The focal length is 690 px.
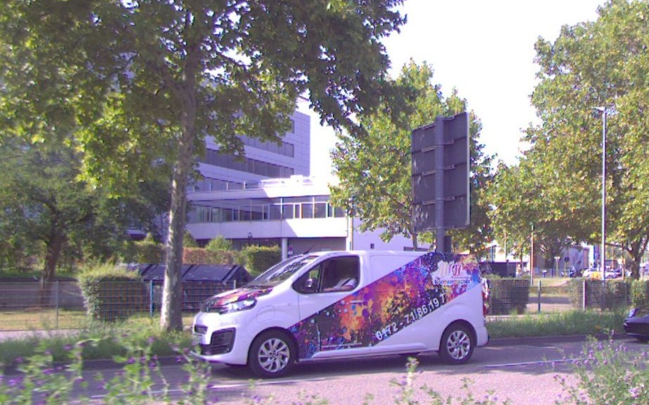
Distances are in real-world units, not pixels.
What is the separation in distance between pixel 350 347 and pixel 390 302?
98cm

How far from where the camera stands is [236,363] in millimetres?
11386

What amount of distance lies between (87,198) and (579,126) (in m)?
21.3

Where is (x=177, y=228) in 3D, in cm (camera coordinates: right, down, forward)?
(-297, 55, 1482)

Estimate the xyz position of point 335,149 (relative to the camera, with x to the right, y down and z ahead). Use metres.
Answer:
(0.72, -2.82, 38.89)

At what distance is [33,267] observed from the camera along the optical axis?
3484 centimetres

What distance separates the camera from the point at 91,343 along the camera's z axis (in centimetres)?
1197

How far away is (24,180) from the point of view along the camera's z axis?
86.0 feet

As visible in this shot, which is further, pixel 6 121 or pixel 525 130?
pixel 525 130

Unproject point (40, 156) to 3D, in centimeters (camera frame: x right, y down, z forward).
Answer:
(-1018, -156, 2701)

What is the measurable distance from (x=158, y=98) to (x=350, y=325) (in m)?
7.49

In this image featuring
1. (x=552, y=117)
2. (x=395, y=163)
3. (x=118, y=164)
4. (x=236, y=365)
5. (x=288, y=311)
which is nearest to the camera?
(x=288, y=311)

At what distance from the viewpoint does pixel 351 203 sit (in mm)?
41413

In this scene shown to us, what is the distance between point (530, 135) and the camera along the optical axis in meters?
33.8

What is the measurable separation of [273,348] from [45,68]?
23.2 ft

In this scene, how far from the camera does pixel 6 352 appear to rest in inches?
448

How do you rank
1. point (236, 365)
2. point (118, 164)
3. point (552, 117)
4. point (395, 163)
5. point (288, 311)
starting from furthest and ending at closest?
point (395, 163), point (552, 117), point (118, 164), point (236, 365), point (288, 311)

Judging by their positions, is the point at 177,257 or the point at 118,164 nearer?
the point at 177,257

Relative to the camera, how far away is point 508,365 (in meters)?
10.5

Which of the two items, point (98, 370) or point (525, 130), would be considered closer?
point (98, 370)

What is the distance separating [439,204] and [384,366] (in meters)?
6.98

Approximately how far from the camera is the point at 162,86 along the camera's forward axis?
1548 centimetres

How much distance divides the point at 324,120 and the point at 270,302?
18.4ft
